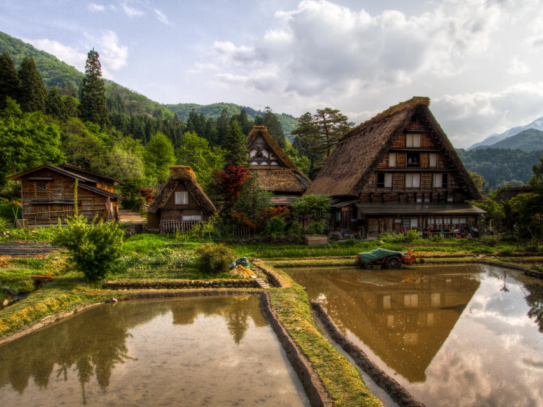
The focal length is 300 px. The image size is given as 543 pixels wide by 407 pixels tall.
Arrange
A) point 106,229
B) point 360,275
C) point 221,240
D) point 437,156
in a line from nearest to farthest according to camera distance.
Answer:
point 106,229, point 360,275, point 221,240, point 437,156

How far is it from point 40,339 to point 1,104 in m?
46.3

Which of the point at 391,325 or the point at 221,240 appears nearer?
the point at 391,325

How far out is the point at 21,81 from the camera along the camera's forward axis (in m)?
41.9

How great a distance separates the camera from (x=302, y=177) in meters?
34.2

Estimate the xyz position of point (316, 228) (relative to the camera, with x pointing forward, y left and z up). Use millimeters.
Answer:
(20553, -3046, -1711)

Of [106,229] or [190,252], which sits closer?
[106,229]

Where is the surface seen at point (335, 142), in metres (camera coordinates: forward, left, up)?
(39.06, -8.15, 7.83)

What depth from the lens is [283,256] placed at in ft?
56.3

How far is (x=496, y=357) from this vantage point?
6646 mm

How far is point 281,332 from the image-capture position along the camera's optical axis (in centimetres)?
746

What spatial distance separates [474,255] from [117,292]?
18861 millimetres

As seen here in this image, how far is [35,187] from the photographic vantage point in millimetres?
22206

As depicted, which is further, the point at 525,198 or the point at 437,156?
the point at 437,156

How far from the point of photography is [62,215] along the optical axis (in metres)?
22.7

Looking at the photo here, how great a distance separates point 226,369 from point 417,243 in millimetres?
17573

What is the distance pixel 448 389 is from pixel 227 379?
13.0 feet

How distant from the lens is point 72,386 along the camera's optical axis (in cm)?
528

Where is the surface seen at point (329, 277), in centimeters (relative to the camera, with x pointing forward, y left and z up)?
(1378, -262, -338)

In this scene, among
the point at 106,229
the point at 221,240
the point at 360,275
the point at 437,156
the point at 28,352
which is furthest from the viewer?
the point at 437,156

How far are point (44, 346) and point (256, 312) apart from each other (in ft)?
17.8

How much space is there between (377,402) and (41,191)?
2641 cm

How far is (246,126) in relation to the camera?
6403 centimetres
